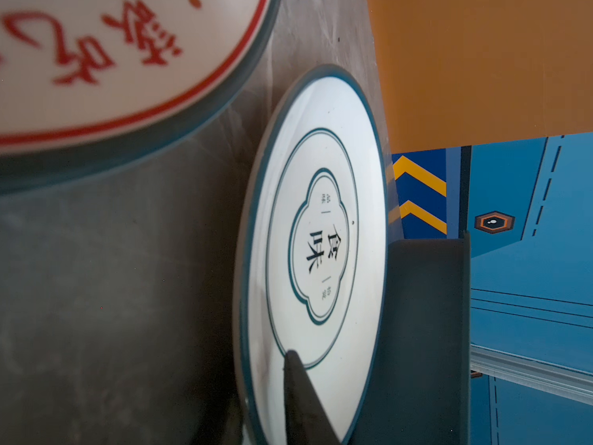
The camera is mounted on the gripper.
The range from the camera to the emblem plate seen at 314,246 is 133 millimeters.
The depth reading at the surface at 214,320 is 87 millimeters.
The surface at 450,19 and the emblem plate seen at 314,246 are 265 millimeters apart.
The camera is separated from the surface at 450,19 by 263 millimeters.
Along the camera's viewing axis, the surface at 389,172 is 337 millimeters out.
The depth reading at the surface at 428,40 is 280 millimeters.
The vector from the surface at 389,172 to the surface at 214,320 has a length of 299 millimeters.
